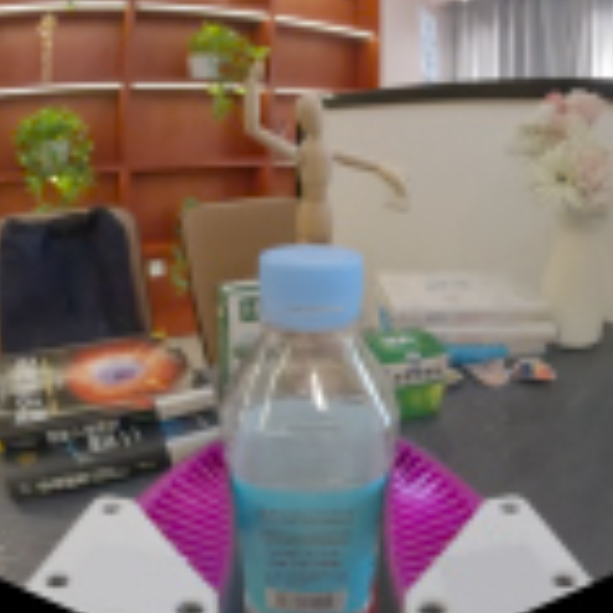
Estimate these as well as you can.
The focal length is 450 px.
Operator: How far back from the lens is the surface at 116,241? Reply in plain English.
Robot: That's 0.885 meters.
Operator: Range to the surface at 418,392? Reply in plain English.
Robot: Estimated at 0.447 meters.
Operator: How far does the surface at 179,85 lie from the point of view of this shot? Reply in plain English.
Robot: It's about 2.073 meters away.
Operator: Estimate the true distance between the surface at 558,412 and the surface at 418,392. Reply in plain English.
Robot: Just about 0.172 meters.
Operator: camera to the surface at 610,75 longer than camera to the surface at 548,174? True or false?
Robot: true
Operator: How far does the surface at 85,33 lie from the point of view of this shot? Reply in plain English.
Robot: Roughly 1.827 meters.
